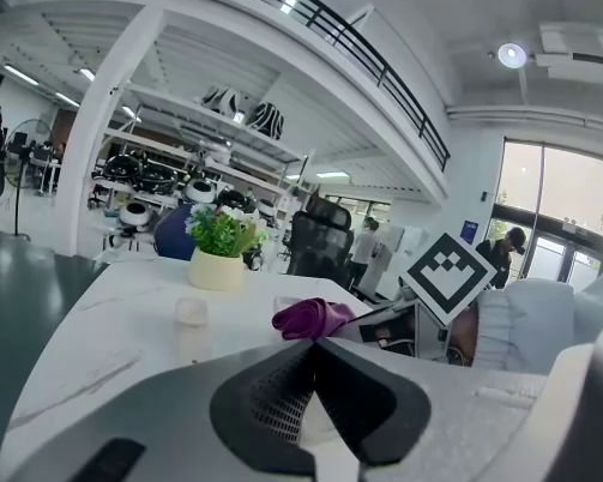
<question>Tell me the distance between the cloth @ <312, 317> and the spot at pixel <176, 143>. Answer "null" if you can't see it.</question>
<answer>My estimate is 23.1 feet.</answer>
